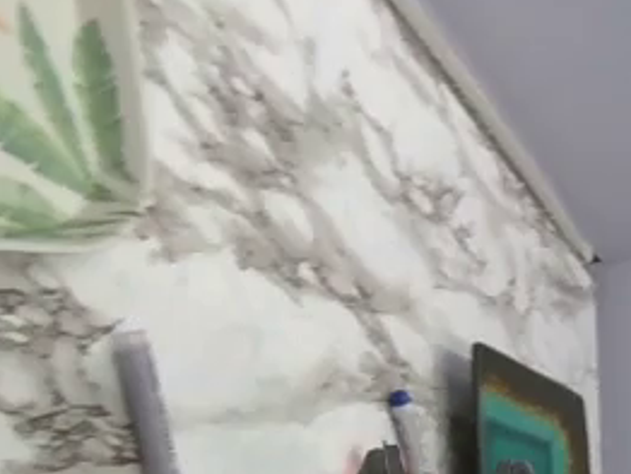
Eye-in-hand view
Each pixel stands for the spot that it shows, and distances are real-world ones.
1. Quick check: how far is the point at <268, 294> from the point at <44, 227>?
My estimate is 128 millimetres.
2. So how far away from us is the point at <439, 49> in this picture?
Roughly 672 millimetres from the viewpoint.
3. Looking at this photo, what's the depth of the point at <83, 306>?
Maybe 345 millimetres.
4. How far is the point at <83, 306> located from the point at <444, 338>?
About 292 millimetres, straight-line.
